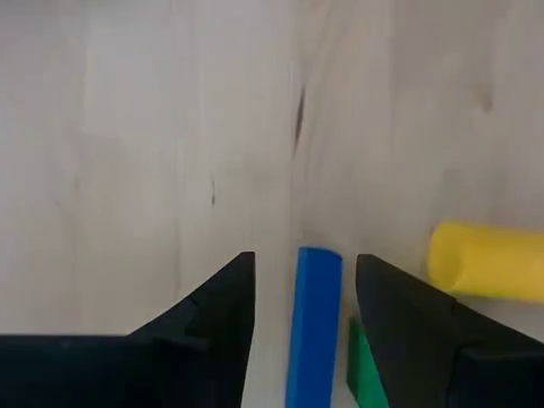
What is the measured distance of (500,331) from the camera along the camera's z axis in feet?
0.206

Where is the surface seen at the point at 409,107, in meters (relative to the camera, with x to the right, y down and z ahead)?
(0.064, -0.045, 0.172)

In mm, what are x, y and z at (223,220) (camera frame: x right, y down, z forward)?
(-22, 7, 164)

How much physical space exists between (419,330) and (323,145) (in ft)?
0.366

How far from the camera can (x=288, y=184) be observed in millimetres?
167

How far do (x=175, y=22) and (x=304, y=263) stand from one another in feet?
0.406

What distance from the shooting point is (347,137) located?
0.170 metres

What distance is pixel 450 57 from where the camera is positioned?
0.574 ft

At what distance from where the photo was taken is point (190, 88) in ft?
0.546

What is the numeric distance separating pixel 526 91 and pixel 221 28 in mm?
147

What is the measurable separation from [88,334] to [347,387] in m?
0.116

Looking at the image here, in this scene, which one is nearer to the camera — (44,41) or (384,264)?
(384,264)

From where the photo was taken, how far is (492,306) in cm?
16.9

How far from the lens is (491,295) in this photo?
14.4 centimetres

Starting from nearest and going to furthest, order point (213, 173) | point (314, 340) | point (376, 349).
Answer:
point (376, 349) → point (314, 340) → point (213, 173)

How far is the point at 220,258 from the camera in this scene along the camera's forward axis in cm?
16.3

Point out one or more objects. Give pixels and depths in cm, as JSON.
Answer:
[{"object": "blue bar", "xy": [314, 326], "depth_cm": 14.4}, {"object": "yellow cylinder", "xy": [520, 264], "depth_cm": 14.0}]
